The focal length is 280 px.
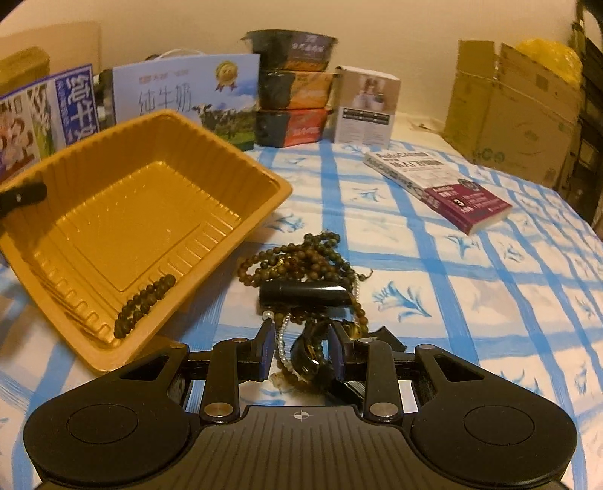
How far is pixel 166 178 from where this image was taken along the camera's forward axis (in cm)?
31.7

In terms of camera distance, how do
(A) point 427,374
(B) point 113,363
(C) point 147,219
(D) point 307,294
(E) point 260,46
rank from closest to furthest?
(A) point 427,374, (B) point 113,363, (D) point 307,294, (C) point 147,219, (E) point 260,46

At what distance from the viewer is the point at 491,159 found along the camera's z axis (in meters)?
0.665

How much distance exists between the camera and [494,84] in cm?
51.8

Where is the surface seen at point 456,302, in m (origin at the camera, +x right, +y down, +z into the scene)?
(0.161, 0.044, 0.257)

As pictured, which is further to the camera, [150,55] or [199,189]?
[150,55]

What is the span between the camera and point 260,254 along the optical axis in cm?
27.9

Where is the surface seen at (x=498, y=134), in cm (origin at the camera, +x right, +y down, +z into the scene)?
(57.8, -36.9, 61.1)

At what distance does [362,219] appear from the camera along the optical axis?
360mm

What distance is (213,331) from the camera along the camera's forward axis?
0.695ft

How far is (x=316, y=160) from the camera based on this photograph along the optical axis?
0.502 m

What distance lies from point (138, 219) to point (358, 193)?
311 millimetres

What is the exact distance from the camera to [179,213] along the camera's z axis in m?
0.297

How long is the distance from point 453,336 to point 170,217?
31.4 centimetres

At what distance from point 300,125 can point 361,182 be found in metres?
0.215

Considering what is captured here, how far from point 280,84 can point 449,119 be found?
67.3cm

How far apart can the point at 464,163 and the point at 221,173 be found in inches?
26.91

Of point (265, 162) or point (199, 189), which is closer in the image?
point (199, 189)

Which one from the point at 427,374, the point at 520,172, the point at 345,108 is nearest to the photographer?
the point at 427,374

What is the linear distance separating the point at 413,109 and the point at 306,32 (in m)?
0.847

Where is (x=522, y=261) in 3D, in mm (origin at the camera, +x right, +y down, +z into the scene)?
(334, 1, 328)

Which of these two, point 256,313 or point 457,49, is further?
point 457,49

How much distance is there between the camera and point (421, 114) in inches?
41.76
